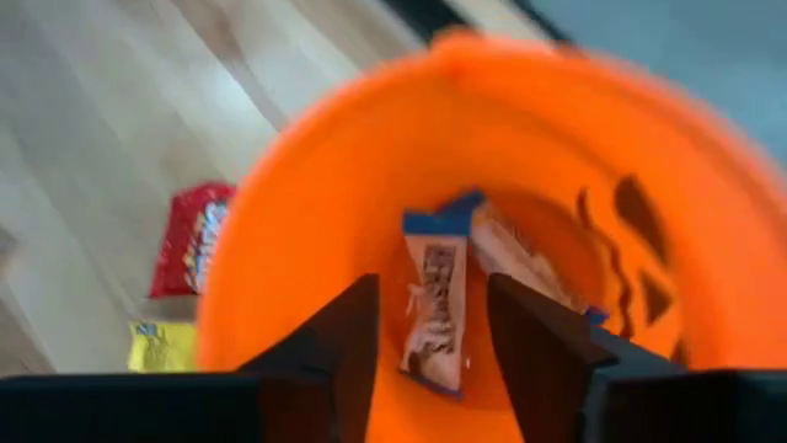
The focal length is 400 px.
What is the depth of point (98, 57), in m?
0.278
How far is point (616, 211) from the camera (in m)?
0.139
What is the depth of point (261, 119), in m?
0.242
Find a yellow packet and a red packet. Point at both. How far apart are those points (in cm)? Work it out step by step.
Yellow packet: pixel (162, 345), depth: about 23.7 cm
Red packet: pixel (198, 208), depth: about 23.8 cm
Gap in the image plane: about 8.5 cm
Depth gap = 23.8 - 23.7 = 0.1 cm
Total distance = sqrt(gap in the image plane^2 + depth gap^2) = sqrt(8.5^2 + 0.1^2) = 8.5 cm
